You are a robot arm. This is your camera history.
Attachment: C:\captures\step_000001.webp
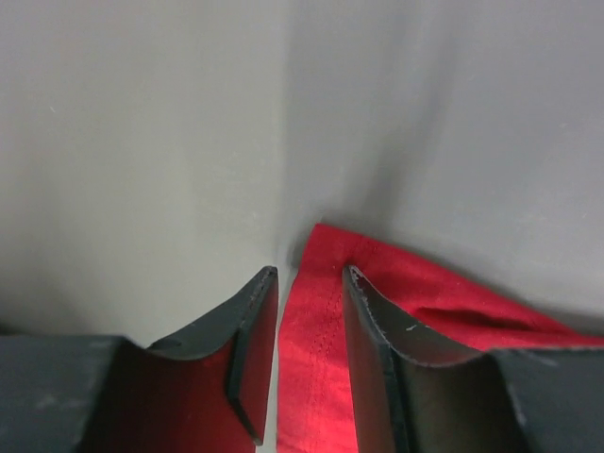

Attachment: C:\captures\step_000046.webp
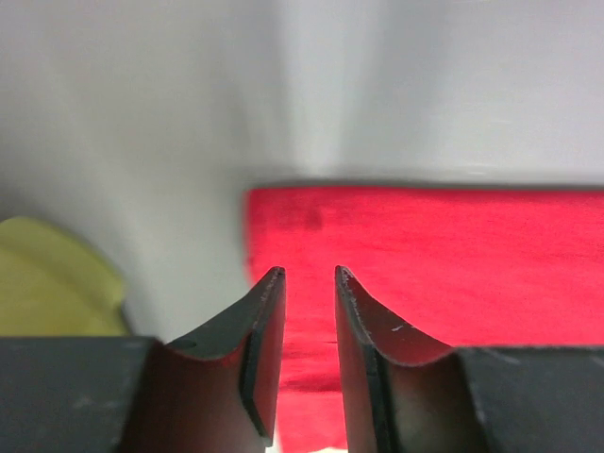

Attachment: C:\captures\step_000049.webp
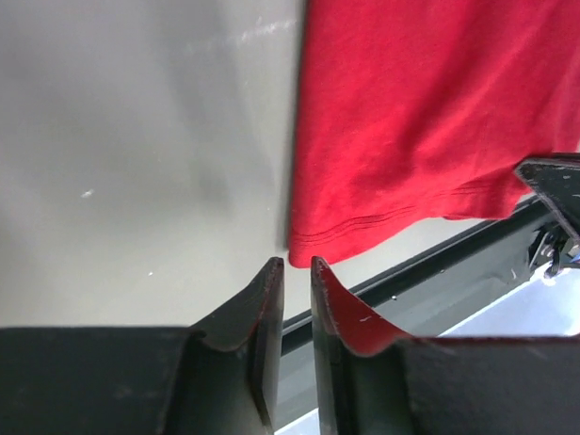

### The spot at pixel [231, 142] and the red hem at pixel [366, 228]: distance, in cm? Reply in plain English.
The actual distance between the spot at pixel [231, 142] and the red hem at pixel [366, 228] is close to 9.8 cm.

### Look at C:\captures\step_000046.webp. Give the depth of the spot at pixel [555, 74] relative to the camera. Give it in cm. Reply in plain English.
Along the camera's viewing axis, the spot at pixel [555, 74] is 13.2 cm out.

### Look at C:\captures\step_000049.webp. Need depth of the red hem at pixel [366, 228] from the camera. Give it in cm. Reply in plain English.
The depth of the red hem at pixel [366, 228] is 21.2 cm.

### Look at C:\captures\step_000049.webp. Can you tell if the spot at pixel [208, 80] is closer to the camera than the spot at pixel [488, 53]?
Yes

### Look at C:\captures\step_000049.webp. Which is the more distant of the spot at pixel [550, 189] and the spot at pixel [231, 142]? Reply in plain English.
Between the spot at pixel [550, 189] and the spot at pixel [231, 142], the greater distance from the camera belongs to the spot at pixel [550, 189].

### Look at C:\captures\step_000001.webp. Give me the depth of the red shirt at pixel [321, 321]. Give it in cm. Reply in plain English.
The depth of the red shirt at pixel [321, 321] is 16.2 cm.

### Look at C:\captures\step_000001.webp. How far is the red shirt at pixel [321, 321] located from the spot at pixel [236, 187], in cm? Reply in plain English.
The segment joining the red shirt at pixel [321, 321] and the spot at pixel [236, 187] has a length of 6.8 cm.

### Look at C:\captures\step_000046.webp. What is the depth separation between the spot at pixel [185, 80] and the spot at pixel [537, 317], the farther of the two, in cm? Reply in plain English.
The difference in camera distance, the spot at pixel [537, 317] minus the spot at pixel [185, 80], is 6.0 cm.

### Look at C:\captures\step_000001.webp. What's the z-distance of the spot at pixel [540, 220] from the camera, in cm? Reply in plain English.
The distance between the lens and the spot at pixel [540, 220] is 12.1 cm.

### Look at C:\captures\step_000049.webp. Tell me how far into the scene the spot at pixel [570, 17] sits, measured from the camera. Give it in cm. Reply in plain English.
The distance from the camera to the spot at pixel [570, 17] is 19.4 cm.

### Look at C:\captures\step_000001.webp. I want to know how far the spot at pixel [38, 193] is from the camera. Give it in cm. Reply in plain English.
The spot at pixel [38, 193] sits 18.0 cm from the camera.

